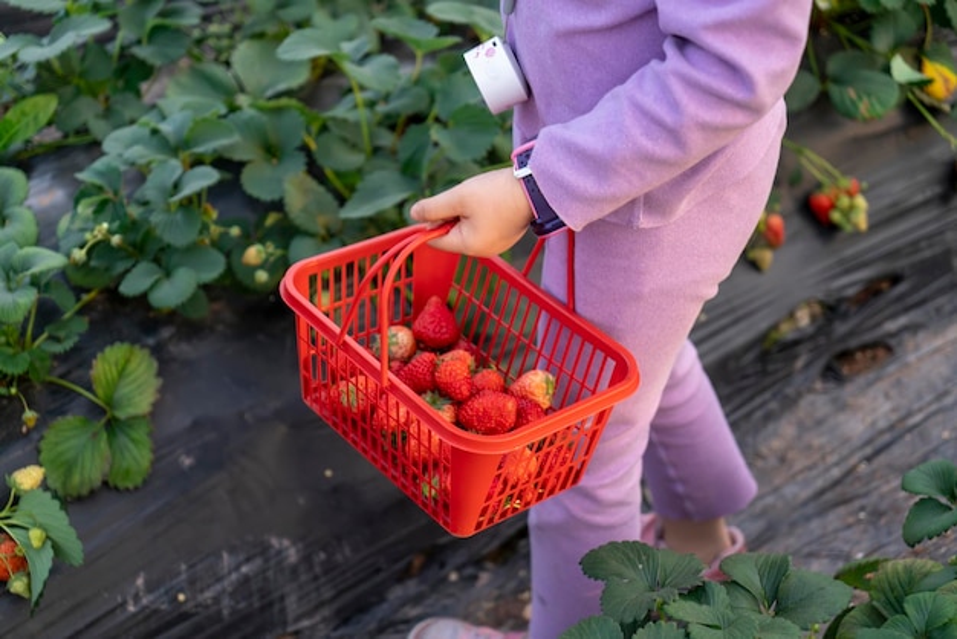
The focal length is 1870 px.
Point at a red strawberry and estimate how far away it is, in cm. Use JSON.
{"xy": [488, 413], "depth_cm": 124.1}
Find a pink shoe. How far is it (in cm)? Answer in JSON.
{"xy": [710, 570], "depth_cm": 154.9}
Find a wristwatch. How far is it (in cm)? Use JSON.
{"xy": [534, 194], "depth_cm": 116.4}
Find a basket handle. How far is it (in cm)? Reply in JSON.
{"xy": [401, 259], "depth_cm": 116.7}
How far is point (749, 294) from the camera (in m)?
1.796
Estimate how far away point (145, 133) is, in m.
1.535
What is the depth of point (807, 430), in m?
1.786
